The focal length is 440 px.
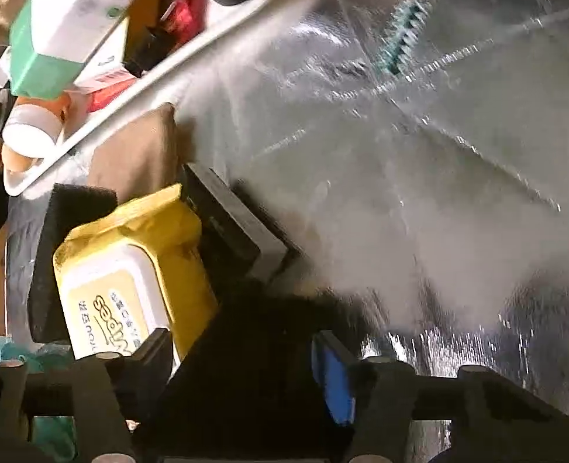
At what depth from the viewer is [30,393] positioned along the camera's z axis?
7.5 cm

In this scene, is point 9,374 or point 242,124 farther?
point 242,124

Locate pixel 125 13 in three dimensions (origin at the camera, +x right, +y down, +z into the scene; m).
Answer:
(-0.112, -0.159, 0.275)

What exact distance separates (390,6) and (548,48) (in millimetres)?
86

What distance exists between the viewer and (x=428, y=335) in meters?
0.176

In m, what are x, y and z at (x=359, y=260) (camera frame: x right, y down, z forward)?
(0.035, 0.013, 0.199)

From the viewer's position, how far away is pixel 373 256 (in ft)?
0.641

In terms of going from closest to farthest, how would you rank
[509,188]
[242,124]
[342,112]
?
[509,188] < [342,112] < [242,124]

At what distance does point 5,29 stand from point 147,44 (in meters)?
0.211

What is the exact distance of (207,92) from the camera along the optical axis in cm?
27.6

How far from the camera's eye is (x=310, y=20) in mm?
234

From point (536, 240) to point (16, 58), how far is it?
383 mm

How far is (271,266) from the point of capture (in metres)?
0.208

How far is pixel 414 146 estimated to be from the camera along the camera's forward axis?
0.625 feet

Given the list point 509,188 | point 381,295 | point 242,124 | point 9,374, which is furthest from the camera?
point 242,124

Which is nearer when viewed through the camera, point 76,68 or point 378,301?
point 378,301

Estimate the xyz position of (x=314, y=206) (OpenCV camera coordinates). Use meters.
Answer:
(0.015, -0.012, 0.218)

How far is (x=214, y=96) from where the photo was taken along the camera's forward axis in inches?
10.69

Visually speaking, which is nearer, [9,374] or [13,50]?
[9,374]

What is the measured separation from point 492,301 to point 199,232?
13.2 centimetres

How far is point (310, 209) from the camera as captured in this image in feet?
0.718

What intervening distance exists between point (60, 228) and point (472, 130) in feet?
0.729

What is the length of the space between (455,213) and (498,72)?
6.7 cm
